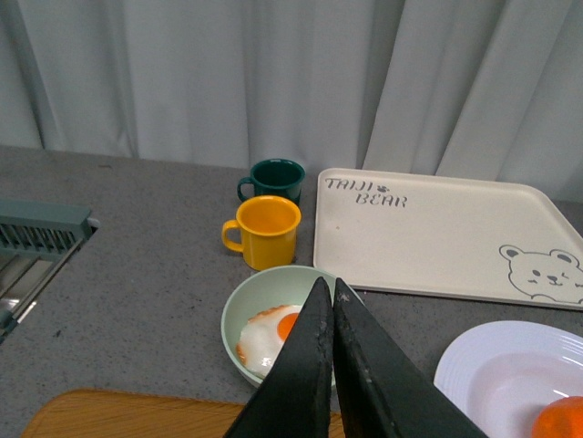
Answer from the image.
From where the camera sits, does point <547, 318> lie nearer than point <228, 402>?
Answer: Nope
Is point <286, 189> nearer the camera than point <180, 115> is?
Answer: Yep
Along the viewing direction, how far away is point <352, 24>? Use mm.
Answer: 492
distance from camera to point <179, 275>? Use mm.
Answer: 441
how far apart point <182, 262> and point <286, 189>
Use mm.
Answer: 162
